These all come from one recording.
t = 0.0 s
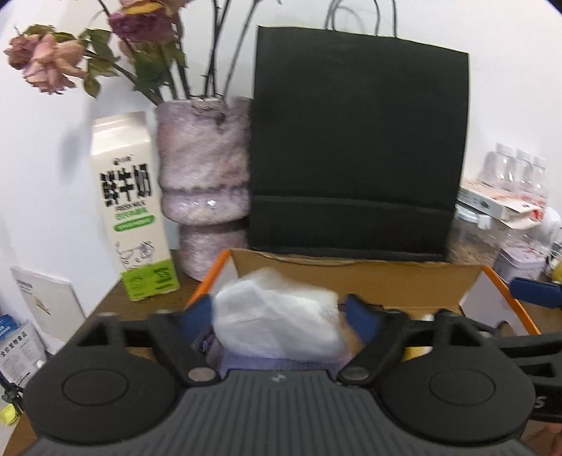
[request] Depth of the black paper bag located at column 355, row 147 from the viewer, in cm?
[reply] 26.1 cm
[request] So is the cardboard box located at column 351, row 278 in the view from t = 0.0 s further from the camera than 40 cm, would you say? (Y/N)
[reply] N
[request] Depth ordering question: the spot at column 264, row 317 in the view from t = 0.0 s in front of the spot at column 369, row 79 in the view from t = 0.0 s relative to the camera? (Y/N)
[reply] Y
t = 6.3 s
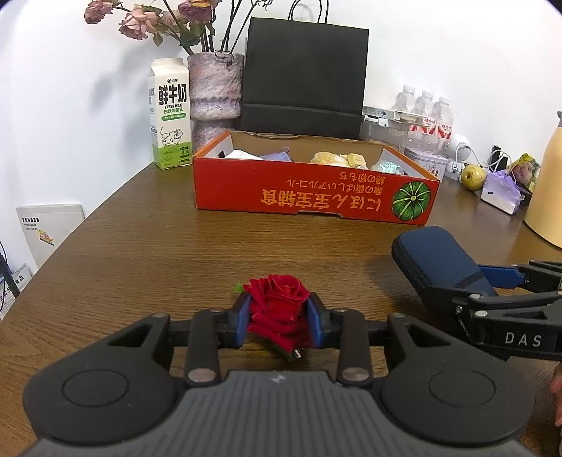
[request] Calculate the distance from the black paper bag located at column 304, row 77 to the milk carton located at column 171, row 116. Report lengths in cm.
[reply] 27.4 cm
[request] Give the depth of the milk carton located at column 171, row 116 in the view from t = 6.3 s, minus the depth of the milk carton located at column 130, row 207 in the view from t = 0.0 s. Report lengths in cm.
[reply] 17.9 cm
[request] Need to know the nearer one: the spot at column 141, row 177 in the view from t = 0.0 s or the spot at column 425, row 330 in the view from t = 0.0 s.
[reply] The spot at column 425, row 330 in the view from t = 0.0 s
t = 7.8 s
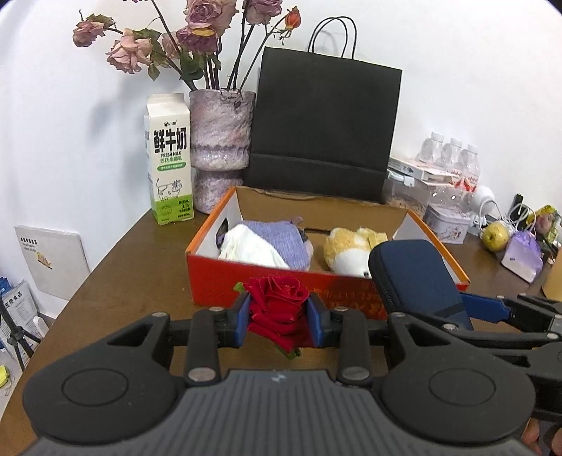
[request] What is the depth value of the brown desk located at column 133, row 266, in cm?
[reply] 32.7 cm
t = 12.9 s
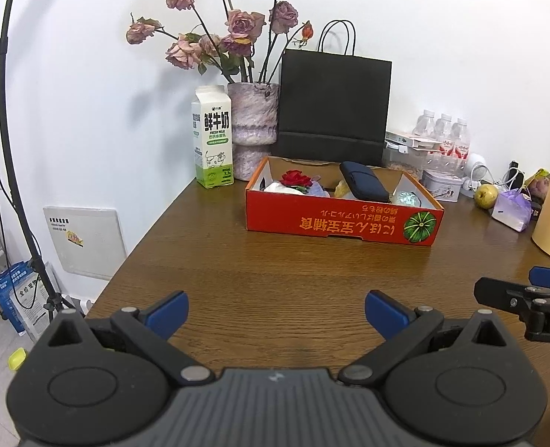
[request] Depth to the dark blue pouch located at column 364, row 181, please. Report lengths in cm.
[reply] 45.6 cm
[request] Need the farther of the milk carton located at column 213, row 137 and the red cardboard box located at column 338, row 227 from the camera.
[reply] The milk carton
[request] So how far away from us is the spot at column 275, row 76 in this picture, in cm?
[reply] 63.1 cm
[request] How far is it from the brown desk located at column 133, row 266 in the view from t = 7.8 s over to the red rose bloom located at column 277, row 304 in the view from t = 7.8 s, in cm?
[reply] 27.9 cm
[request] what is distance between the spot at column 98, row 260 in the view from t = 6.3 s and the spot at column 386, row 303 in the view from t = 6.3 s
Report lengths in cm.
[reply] 27.9 cm
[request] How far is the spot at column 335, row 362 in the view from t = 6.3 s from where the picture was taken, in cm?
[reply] 15.3 cm
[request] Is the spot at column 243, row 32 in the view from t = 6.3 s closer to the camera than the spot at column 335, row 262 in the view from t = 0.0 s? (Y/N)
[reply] N
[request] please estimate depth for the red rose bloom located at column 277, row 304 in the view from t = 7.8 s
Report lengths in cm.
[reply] 13.7 cm
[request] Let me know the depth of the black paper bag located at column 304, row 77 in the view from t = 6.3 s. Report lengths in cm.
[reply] 45.7 cm
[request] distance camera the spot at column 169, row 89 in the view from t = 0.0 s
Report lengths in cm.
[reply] 25.8 cm
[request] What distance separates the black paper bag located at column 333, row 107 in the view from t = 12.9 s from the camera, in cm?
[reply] 57.4 cm
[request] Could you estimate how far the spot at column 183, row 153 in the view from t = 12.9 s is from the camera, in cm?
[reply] 74.8 cm
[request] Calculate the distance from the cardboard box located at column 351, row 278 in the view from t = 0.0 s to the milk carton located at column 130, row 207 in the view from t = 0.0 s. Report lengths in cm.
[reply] 26.0 cm
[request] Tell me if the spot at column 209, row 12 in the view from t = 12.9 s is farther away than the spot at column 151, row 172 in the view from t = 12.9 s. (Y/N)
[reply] N
